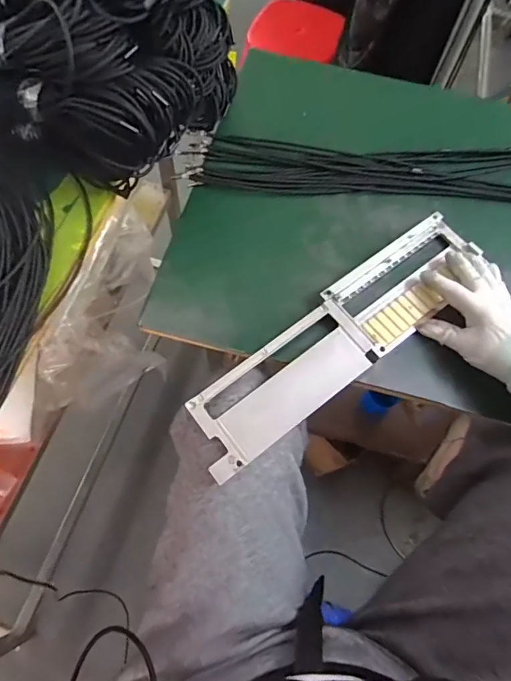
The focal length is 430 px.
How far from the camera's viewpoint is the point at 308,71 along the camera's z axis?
2.385 feet

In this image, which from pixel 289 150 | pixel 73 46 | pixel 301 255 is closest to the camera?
pixel 73 46

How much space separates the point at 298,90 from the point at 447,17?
15.66 inches

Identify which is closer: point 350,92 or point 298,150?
point 298,150

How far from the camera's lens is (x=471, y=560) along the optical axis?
18.25 inches

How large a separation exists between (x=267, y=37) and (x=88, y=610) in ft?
5.192

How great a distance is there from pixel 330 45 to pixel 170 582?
4.203 feet

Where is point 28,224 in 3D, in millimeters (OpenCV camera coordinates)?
(-256, -131, 489)

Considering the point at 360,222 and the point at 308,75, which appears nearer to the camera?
the point at 360,222

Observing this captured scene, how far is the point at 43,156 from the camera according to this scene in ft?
1.742

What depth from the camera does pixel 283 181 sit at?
0.564 m

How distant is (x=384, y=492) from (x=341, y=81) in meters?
0.954

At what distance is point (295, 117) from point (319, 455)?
29.11 inches

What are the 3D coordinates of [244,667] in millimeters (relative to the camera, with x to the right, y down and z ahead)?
(-10, 309, 410)

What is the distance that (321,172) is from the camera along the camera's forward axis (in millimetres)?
572

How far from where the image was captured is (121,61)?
41.6 cm

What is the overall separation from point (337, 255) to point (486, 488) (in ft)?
1.087

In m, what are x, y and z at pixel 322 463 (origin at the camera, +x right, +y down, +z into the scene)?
(0.162, 0.300, 1.057)

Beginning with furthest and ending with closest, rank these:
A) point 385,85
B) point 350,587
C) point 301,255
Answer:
point 350,587
point 385,85
point 301,255

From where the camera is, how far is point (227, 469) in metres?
0.427

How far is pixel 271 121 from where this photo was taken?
0.805 meters

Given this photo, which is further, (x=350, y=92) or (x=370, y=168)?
(x=350, y=92)

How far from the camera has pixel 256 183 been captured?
564 millimetres
